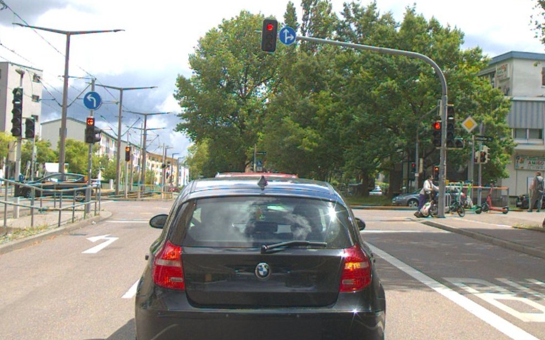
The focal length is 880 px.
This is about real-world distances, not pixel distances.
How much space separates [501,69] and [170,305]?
62.2 m

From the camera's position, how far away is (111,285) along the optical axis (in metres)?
11.4

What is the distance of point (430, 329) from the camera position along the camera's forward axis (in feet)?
28.1

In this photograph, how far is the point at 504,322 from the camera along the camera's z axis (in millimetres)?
9104

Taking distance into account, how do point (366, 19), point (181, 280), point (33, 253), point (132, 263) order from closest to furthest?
1. point (181, 280)
2. point (132, 263)
3. point (33, 253)
4. point (366, 19)

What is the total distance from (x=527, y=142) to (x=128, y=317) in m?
57.1

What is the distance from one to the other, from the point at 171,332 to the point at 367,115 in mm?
52297

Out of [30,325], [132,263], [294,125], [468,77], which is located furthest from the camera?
[294,125]

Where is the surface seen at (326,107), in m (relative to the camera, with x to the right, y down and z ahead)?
(4.07, -4.45, 66.01)

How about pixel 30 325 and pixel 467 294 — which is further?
pixel 467 294

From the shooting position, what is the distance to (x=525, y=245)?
1802 cm

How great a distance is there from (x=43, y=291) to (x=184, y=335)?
5.77 metres

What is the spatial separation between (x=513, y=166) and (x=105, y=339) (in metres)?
59.4

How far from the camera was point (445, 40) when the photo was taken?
61287 mm

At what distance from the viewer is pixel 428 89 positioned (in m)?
55.9

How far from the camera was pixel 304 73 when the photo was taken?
235 ft

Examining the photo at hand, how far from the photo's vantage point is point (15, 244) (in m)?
16.1

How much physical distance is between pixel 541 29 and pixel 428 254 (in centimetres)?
957

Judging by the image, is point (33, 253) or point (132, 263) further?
point (33, 253)

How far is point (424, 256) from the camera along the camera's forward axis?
643 inches

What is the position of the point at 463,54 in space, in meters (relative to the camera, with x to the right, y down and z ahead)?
(12.13, -7.01, 55.90)

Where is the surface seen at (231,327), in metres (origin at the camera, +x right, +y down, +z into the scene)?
(-0.25, 0.93, 5.45)

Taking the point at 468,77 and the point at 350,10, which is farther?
the point at 350,10
